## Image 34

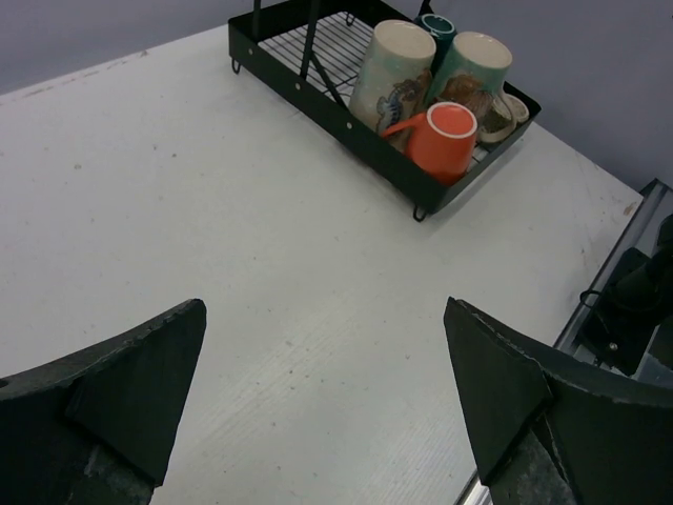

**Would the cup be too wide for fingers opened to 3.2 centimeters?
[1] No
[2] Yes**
2

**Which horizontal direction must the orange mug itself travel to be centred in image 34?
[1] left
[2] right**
1

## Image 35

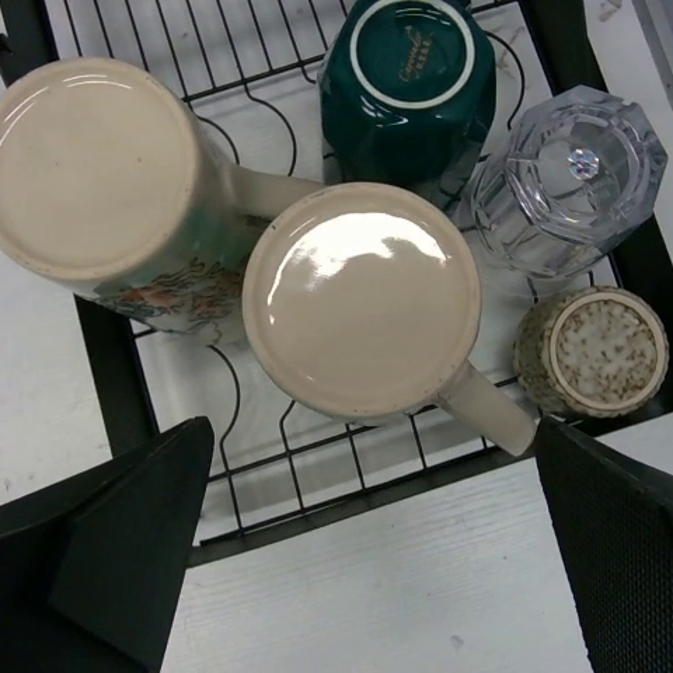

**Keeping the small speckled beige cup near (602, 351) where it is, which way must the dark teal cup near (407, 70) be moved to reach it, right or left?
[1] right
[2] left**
1

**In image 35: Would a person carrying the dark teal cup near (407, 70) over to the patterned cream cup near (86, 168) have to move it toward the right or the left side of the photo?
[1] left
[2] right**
1

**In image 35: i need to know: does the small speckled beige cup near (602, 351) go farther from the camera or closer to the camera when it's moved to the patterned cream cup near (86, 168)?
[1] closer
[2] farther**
1

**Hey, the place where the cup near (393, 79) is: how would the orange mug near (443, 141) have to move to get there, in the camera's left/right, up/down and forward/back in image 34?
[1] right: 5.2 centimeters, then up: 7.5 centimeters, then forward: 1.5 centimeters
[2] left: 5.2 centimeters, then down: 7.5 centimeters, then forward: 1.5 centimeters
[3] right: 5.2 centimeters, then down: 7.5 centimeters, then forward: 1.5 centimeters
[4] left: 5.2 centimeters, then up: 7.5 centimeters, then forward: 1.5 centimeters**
4

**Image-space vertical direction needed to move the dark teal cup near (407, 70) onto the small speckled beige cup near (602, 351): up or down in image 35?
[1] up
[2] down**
2

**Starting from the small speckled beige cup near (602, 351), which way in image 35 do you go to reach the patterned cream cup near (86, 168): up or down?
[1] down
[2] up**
2

